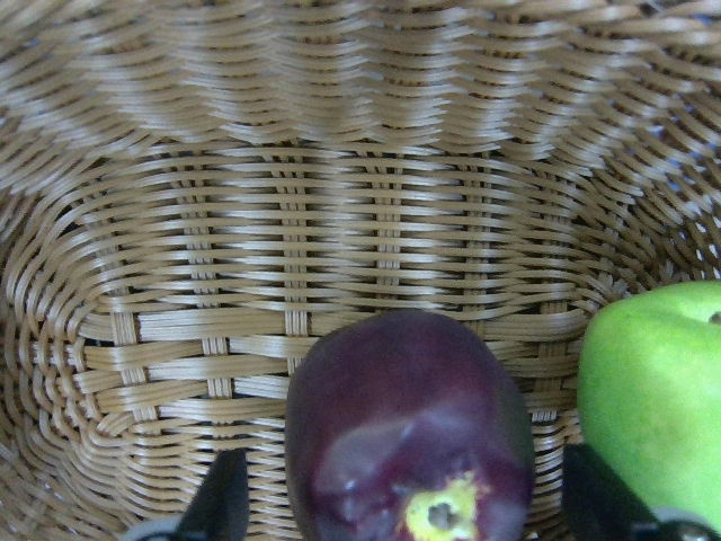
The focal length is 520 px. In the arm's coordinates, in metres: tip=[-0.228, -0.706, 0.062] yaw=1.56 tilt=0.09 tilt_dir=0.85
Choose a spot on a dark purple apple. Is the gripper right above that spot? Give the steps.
Dark purple apple: at (406, 428)
Going straight down, the gripper lands at: (402, 462)
Error right in the image ≈ -0.003 m
Error up in the image ≈ 0.024 m
Image right, in the arm's axes = (cos(yaw), sin(yaw)) = (cos(1.56), sin(1.56)) = (0.011, 1.000)
Image up, in the arm's axes = (-sin(yaw), cos(yaw)) = (-1.000, 0.011)
Move = error right * image right + error up * image up = -0.003 * (0.011, 1.000) + 0.024 * (-1.000, 0.011) = (-0.024, -0.003) m
Goal = tip + move = (-0.228, -0.706) + (-0.024, -0.003) = (-0.252, -0.709) m
Distance to move = sqrt((-0.024)^2 + (-0.003)^2) = 0.024 m
Lined up (within 0.02 m)? 0.024 >= 0.02, so no
